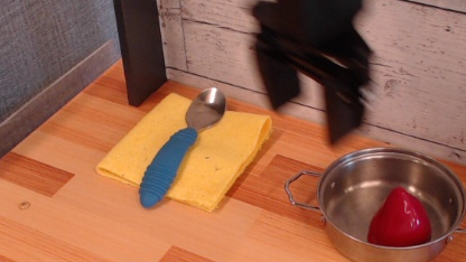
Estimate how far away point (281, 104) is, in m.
0.454
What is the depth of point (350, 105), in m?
0.392
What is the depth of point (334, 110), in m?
0.392
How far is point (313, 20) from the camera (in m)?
0.376
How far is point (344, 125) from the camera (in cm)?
40.2
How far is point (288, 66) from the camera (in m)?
0.440
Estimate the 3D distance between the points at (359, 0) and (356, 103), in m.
0.059
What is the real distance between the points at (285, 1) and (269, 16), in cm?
3.6
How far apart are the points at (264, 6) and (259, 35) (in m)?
0.018
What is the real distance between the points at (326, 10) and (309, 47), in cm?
2.2
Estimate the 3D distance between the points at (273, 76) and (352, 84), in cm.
7.2
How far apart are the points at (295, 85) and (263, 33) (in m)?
0.044
